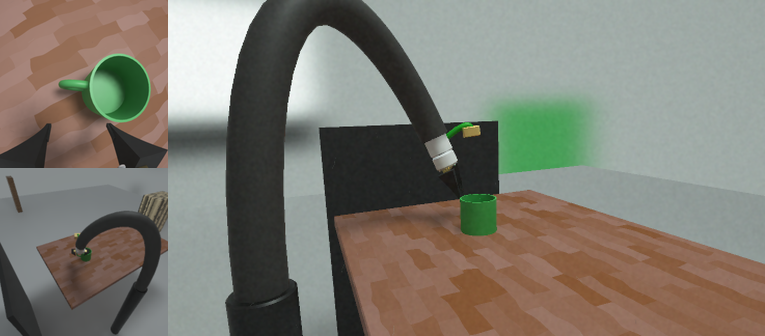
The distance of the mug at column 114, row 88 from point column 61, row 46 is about 0.121 m.
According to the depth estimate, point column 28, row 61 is 0.204 m from the camera.
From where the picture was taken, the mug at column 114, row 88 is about 0.214 m away.
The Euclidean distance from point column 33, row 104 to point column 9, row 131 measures 0.071 m.
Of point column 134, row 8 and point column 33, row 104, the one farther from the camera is point column 134, row 8.
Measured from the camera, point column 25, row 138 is 0.186 m away.
